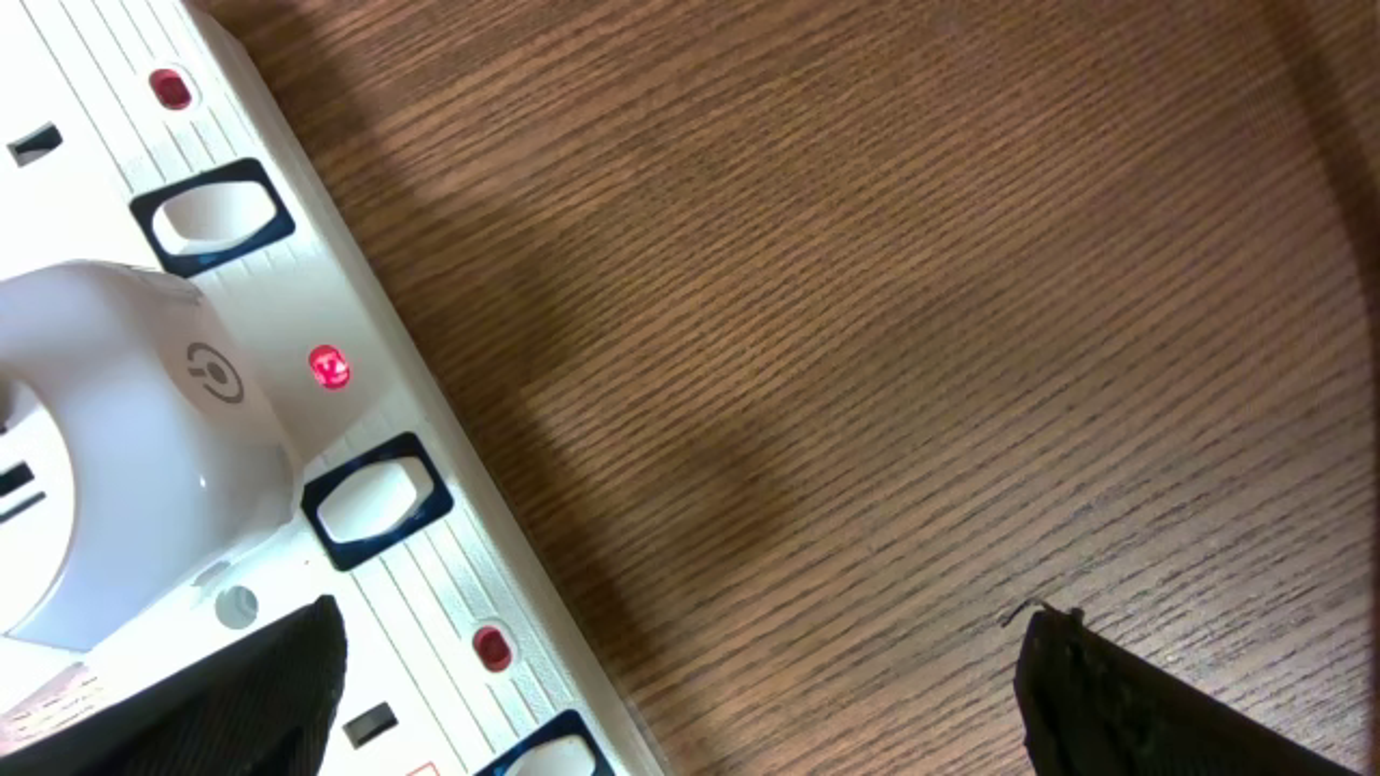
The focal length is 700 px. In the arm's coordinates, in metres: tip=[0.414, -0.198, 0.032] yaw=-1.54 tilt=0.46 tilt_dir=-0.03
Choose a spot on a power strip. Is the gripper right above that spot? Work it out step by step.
Power strip: at (141, 108)
Where the gripper would land: (677, 571)
Gap right in the picture ≈ -0.091 m
Gap up in the picture ≈ 0.082 m
Picture right, in the arm's axes = (cos(yaw), sin(yaw)) = (cos(-1.54), sin(-1.54)) = (0.031, -1.000)
Picture up, in the arm's axes = (-sin(yaw), cos(yaw)) = (1.000, 0.031)
Move = gap right × picture right + gap up × picture up = -0.091 × (0.031, -1.000) + 0.082 × (1.000, 0.031) = (0.079, 0.094) m
Target = tip + move = (0.414, -0.198) + (0.079, 0.094) = (0.493, -0.104) m
Distance to move = √(0.079² + 0.094²) = 0.123 m
Lined up (within 0.02 m)? 0.123 ≥ 0.02, so no
